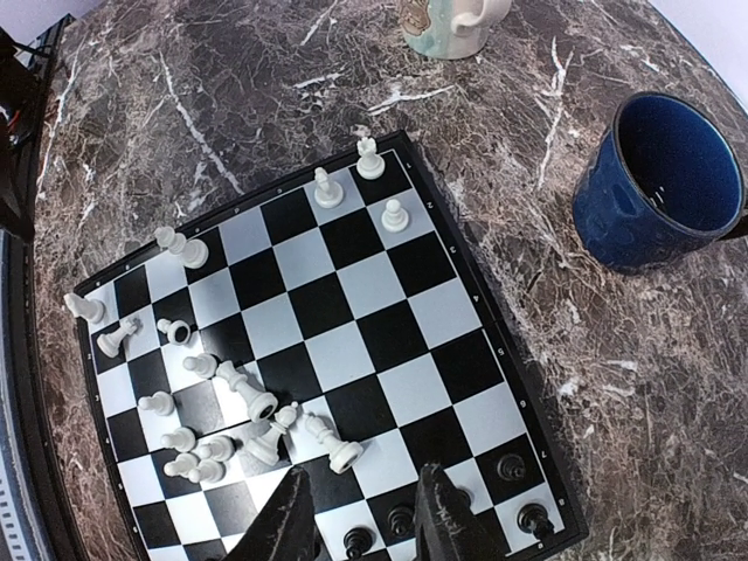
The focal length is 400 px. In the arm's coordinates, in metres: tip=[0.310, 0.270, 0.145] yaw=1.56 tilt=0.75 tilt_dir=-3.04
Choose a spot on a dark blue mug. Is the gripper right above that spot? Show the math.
Dark blue mug: pixel (660, 192)
Where the gripper would land: (389, 441)
Gap right in the picture ≈ 0.188 m
Gap up in the picture ≈ 0.140 m
Picture right, in the arm's axes = (cos(yaw), sin(yaw)) = (cos(1.56), sin(1.56)) = (0.011, 1.000)
Picture up, in the arm's axes = (-sin(yaw), cos(yaw)) = (-1.000, 0.011)
Move = gap right * picture right + gap up * picture up = 0.188 * (0.011, 1.000) + 0.140 * (-1.000, 0.011) = (-0.138, 0.190) m
Target = tip + move = (0.310, 0.270) + (-0.138, 0.190) = (0.172, 0.460) m
Distance to move = sqrt((-0.138)^2 + 0.190^2) = 0.235 m
Lined up (within 0.02 m)? 0.235 >= 0.02, so no
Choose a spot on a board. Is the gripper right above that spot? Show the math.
Board: pixel (372, 326)
Where the gripper would land: (389, 441)
Gap right in the picture ≈ -0.009 m
Gap up in the picture ≈ 0.064 m
Picture right, in the arm's axes = (cos(yaw), sin(yaw)) = (cos(1.56), sin(1.56)) = (0.011, 1.000)
Picture up, in the arm's axes = (-sin(yaw), cos(yaw)) = (-1.000, 0.011)
Move = gap right * picture right + gap up * picture up = -0.009 * (0.011, 1.000) + 0.064 * (-1.000, 0.011) = (-0.064, -0.008) m
Target = tip + move = (0.310, 0.270) + (-0.064, -0.008) = (0.246, 0.262) m
Distance to move = sqrt((-0.064)^2 + (-0.008)^2) = 0.064 m
Lined up (within 0.02 m)? 0.064 >= 0.02, so no
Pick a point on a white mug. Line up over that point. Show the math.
White mug: pixel (440, 28)
Where the gripper would land: (389, 441)
Gap right in the picture ≈ 0.049 m
Gap up in the picture ≈ 0.279 m
Picture right, in the arm's axes = (cos(yaw), sin(yaw)) = (cos(1.56), sin(1.56)) = (0.011, 1.000)
Picture up, in the arm's axes = (-sin(yaw), cos(yaw)) = (-1.000, 0.011)
Move = gap right * picture right + gap up * picture up = 0.049 * (0.011, 1.000) + 0.279 * (-1.000, 0.011) = (-0.278, 0.052) m
Target = tip + move = (0.310, 0.270) + (-0.278, 0.052) = (0.032, 0.322) m
Distance to move = sqrt((-0.278)^2 + 0.052^2) = 0.283 m
Lined up already (within 0.02 m)? 0.283 >= 0.02, so no
